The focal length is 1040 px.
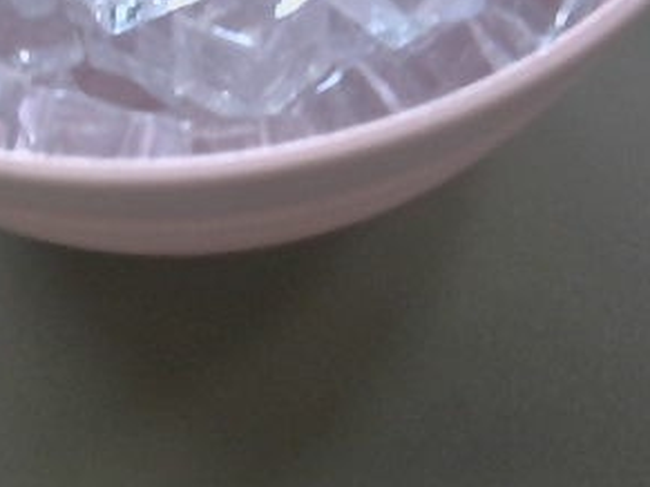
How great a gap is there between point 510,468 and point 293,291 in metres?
0.054

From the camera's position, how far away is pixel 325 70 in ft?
0.572

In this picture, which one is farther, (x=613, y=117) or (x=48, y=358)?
(x=613, y=117)

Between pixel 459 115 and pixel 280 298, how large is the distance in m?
0.098

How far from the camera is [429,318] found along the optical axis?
0.716 ft

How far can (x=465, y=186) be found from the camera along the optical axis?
0.229 m

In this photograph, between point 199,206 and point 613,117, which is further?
point 613,117

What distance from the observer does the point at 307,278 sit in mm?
218

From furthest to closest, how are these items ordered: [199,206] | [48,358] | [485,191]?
1. [485,191]
2. [48,358]
3. [199,206]

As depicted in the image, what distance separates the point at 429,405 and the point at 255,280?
43mm

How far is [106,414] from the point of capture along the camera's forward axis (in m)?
0.206

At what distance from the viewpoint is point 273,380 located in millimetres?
210

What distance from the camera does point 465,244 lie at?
0.736ft

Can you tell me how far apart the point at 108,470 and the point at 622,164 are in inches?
4.98

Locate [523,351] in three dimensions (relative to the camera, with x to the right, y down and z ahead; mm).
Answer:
(39, 22, 218)

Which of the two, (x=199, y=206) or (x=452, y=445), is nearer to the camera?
(x=199, y=206)

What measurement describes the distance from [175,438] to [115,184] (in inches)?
3.81

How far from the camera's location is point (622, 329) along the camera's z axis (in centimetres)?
22.1

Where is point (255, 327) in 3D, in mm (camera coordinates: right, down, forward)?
(-14, 17, 214)

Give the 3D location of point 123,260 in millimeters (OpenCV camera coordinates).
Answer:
(-42, 4, 216)

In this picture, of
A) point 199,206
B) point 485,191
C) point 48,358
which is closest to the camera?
point 199,206

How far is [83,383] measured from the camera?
20.7 centimetres
